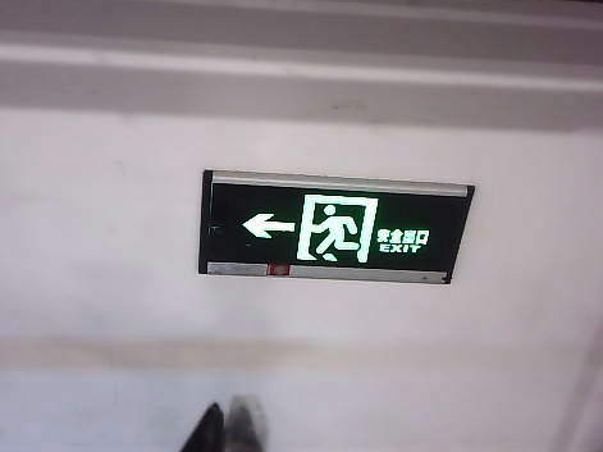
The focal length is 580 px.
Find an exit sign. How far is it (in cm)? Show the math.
Pixel: (268, 223)
Endpoints: (201, 221), (462, 236)
Span in the image = √((462 - 201)² + (236 - 221)²) = 261 px
True span ≈ 37.0 cm
Depth = focal length × true span / span in the image = 580 × 37.0 / 261 = 82.2 cm
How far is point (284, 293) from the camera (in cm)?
86.2
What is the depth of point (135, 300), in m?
0.849
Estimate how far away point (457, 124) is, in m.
0.763
